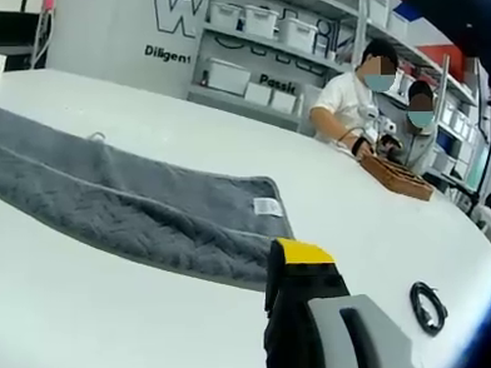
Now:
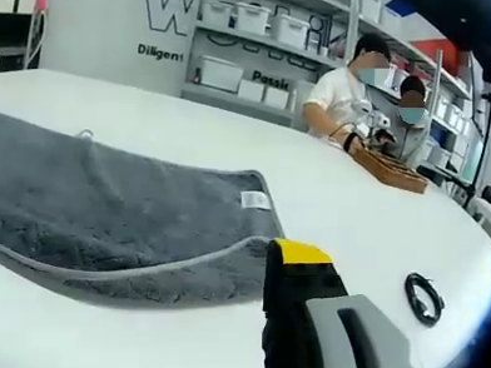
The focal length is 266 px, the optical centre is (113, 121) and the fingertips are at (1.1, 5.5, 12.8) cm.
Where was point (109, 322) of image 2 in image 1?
[112, 320]
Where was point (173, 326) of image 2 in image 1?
[179, 326]
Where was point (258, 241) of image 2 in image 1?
[269, 246]
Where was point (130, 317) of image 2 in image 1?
[133, 315]
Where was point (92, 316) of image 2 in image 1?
[95, 313]
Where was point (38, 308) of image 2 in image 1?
[44, 307]
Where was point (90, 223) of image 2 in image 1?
[101, 225]
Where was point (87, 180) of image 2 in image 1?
[99, 183]
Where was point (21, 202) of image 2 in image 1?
[32, 202]
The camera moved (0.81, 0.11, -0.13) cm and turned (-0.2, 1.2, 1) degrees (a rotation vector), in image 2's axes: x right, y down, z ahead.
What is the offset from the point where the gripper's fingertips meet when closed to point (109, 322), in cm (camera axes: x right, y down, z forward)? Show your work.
Same point in image 1: (112, 320)
Lens distortion: too large to triangulate
Estimated depth ≈ 16.7 cm
Right of the camera ≈ -0.3 cm
Down from the camera ≈ 16.0 cm
Offset = (right, down, depth) - fingertips = (-0.3, 16.0, 16.7) - (1.1, 5.5, 12.8) = (-1.4, 10.5, 3.9) cm
Would the fingertips close on that exact spot? no
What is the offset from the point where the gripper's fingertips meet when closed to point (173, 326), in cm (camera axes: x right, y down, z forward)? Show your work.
Same point in image 1: (179, 326)
Lens distortion: too large to triangulate
Estimated depth ≈ 16.7 cm
Right of the camera ≈ 4.9 cm
Down from the camera ≈ 16.9 cm
Offset = (right, down, depth) - fingertips = (4.9, 16.9, 16.7) - (1.1, 5.5, 12.8) = (3.8, 11.4, 3.9) cm
Would the fingertips close on that exact spot? no
